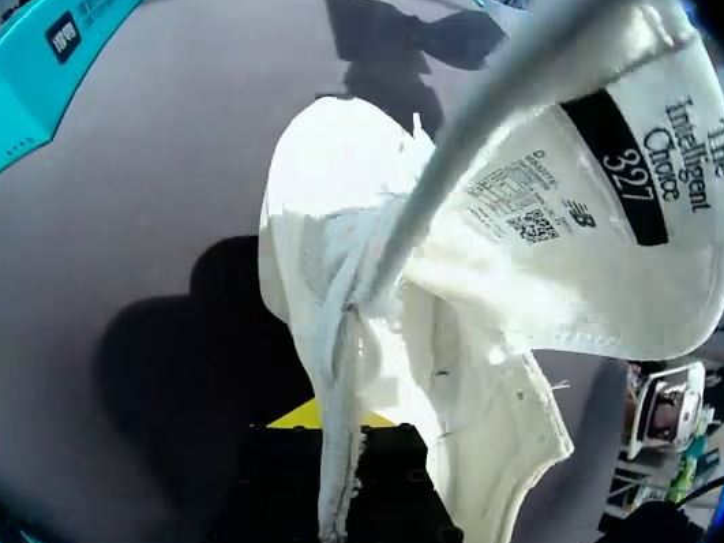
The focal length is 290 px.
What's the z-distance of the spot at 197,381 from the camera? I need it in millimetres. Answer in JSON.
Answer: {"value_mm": 137}
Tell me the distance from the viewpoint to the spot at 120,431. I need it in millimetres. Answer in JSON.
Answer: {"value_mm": 112}
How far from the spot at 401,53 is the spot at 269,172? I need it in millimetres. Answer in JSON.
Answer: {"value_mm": 209}
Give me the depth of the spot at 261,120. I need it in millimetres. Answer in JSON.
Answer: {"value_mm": 183}
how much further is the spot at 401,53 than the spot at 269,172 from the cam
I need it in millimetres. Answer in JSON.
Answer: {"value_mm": 67}
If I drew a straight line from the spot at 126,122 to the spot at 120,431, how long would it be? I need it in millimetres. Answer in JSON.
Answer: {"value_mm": 237}
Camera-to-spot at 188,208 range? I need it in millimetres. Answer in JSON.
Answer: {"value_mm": 156}
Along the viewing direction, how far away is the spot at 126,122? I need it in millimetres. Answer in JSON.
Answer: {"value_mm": 155}
